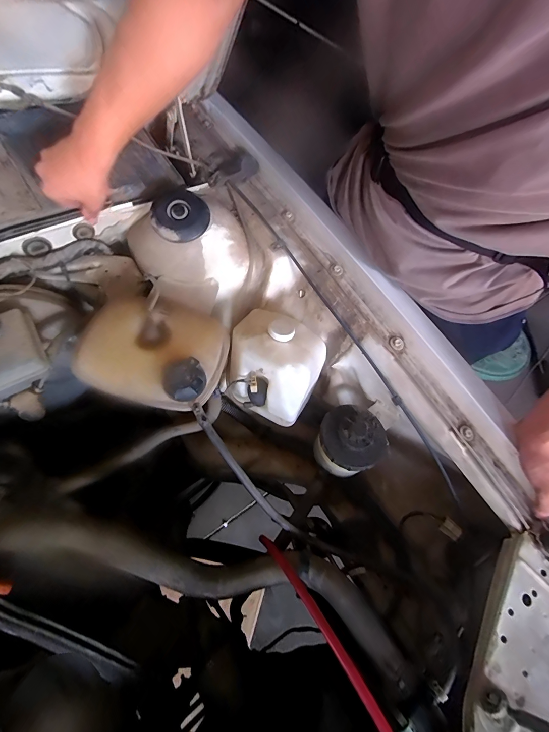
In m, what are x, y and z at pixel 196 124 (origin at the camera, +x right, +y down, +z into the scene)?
(-0.179, -0.553, 0.736)

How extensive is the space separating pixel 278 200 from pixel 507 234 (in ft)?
1.370

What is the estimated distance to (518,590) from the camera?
1.356 feet

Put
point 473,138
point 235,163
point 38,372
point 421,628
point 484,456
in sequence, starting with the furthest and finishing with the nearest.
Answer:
point 235,163
point 421,628
point 484,456
point 38,372
point 473,138

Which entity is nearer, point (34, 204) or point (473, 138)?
point (473, 138)

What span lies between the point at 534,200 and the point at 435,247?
154 millimetres

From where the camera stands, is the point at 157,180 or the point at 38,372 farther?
the point at 157,180

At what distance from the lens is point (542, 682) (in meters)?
0.376

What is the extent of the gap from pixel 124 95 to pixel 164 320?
10.60 inches

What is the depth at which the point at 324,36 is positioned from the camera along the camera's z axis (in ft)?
2.427

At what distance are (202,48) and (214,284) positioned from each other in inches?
11.43

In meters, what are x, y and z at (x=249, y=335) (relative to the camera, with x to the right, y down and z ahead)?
(-0.038, -0.046, 0.493)

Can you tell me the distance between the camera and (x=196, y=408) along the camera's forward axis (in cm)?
44.1

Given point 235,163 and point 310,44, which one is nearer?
point 235,163

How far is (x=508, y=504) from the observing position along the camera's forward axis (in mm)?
447

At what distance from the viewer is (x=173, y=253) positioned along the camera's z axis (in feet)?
1.752

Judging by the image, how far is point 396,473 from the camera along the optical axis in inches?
25.75

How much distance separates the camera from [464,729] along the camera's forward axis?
0.344m

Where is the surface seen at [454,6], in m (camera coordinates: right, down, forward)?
(0.117, -0.233, 0.209)

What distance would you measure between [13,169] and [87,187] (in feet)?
0.710

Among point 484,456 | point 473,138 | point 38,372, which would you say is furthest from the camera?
point 484,456

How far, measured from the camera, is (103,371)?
1.467 ft

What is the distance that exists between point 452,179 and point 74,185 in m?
0.466
